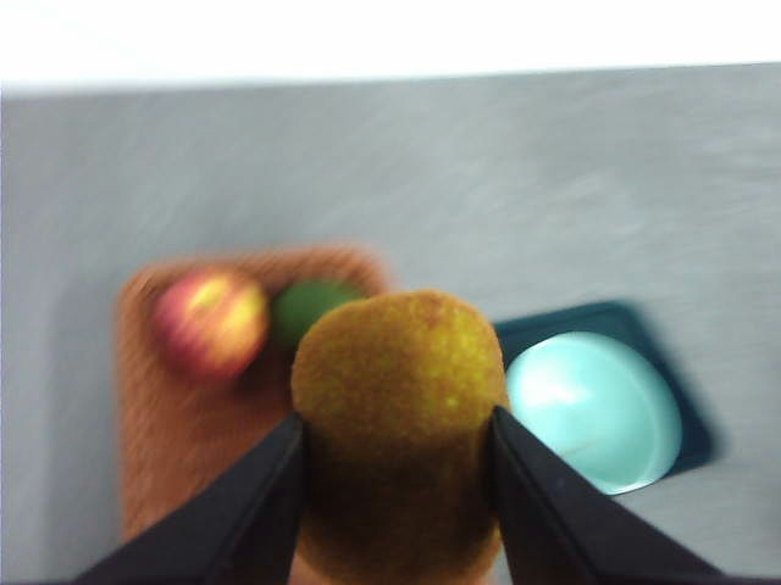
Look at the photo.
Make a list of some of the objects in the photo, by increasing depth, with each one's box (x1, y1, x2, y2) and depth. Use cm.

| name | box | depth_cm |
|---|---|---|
| red yellow apple | [151, 269, 270, 383] | 37.5 |
| light green bowl | [508, 332, 682, 495] | 46.9 |
| dark teal square tray | [494, 301, 719, 477] | 54.1 |

